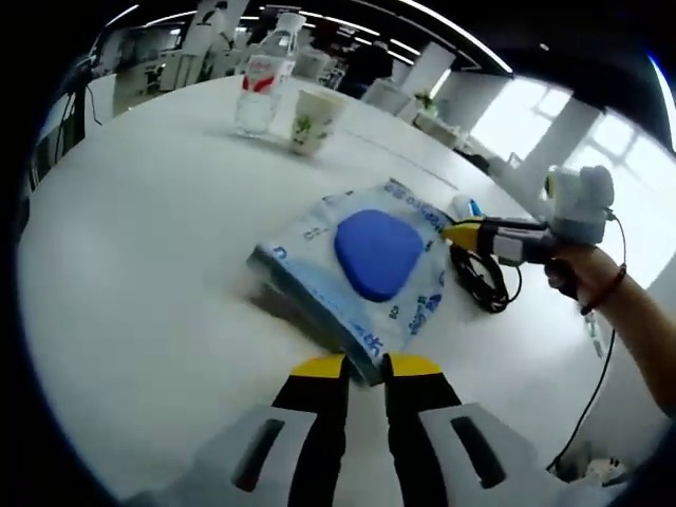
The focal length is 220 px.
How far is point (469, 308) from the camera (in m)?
0.211
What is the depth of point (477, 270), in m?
0.272
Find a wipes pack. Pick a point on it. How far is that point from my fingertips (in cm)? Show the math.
Where the fingertips would meet: at (356, 345), depth ≈ 12.4 cm
Wipes pack: at (359, 269), depth ≈ 16.3 cm
Forward = object depth − fingertip depth = 16.3 − 12.4 = 3.9 cm
Right of the fingertips ≈ 0.2 cm
Down from the fingertips ≈ -4.3 cm
Total distance = √(forward² + right² + down²) = √(3.9² + 0.2² + (-4.3)²) = 5.8 cm
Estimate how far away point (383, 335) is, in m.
0.139
